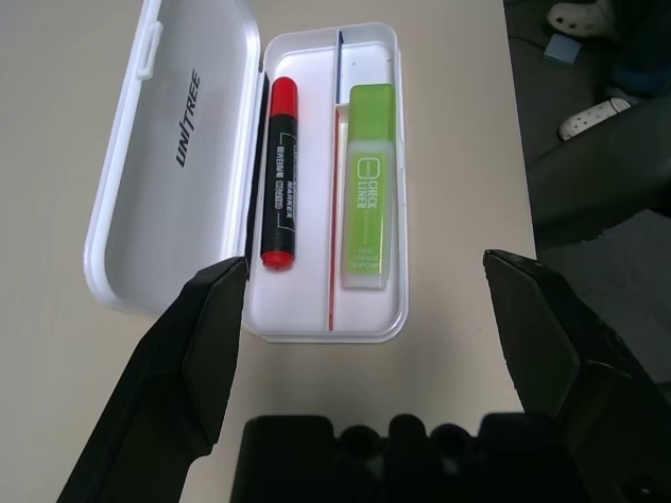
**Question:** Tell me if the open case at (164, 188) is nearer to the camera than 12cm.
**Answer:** no

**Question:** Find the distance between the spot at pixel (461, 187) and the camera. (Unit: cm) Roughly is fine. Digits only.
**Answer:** 23

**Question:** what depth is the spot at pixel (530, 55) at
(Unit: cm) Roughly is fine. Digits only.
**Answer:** 112

